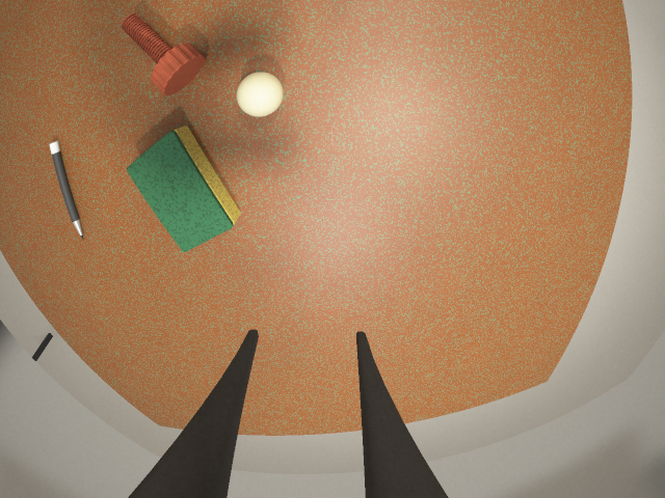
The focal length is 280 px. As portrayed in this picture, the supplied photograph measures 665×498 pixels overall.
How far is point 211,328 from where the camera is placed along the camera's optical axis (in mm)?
394

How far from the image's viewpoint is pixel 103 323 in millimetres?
406

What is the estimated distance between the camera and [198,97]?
22.4 centimetres

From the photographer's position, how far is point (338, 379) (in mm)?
463

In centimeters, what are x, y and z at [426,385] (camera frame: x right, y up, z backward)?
(18.2, -26.4, -48.7)

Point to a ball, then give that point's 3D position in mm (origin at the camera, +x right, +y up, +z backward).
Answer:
(260, 93), at (-56, 120, -193)

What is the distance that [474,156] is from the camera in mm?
256

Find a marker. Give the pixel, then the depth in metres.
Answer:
(64, 186), 0.250 metres

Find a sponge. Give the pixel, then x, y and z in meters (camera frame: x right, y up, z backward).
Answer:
[184,190], at (-0.141, 0.056, -0.242)

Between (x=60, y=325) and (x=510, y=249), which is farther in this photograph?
(x=60, y=325)

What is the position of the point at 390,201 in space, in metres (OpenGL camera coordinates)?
(0.059, 0.049, -0.286)

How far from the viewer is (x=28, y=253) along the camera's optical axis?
0.321m

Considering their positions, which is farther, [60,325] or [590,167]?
[60,325]

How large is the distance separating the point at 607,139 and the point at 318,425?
2.546 feet

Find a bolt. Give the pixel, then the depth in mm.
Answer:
(173,63), 168 mm

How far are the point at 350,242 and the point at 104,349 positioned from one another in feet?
1.924

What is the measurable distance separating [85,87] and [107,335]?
457mm

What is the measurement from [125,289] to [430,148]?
459mm

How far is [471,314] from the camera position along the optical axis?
0.380m

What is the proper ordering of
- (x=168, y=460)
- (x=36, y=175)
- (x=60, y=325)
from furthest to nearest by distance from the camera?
(x=60, y=325), (x=36, y=175), (x=168, y=460)

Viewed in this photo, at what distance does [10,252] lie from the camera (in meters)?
0.320
